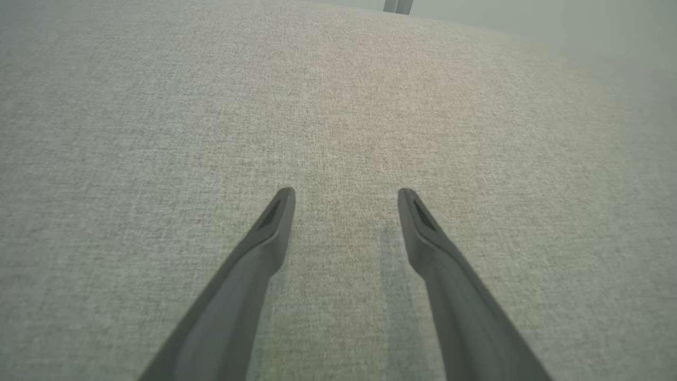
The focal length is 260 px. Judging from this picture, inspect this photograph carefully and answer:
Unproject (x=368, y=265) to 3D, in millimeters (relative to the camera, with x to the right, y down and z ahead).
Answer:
(13, 36, 109)

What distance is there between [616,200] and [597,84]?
178 millimetres

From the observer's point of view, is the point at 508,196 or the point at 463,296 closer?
the point at 463,296

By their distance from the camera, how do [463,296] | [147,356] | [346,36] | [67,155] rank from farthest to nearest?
[346,36]
[67,155]
[147,356]
[463,296]

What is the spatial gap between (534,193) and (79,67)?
297mm

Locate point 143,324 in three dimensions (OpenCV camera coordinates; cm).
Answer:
(-6.9, 5.1, 8.7)

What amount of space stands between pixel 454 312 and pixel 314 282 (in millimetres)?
56

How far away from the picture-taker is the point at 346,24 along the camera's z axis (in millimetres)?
251

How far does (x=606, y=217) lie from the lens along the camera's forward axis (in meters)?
0.141

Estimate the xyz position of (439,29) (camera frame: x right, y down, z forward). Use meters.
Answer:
(0.113, -0.170, 0.283)

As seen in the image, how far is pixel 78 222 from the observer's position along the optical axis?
0.102 metres

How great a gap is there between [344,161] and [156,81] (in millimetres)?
132

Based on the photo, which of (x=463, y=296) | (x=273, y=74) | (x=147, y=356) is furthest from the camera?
(x=273, y=74)

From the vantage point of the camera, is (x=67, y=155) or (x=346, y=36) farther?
(x=346, y=36)

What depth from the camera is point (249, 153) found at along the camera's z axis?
0.134 metres

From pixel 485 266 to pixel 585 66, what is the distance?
0.314 metres

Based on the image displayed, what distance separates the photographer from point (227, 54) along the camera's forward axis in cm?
18.8

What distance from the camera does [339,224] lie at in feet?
0.386

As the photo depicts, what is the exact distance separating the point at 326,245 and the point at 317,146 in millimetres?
57

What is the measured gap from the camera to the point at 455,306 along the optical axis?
0.062 metres

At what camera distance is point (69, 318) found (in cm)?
8.4

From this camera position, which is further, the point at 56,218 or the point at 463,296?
the point at 56,218

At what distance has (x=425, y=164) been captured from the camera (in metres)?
0.145
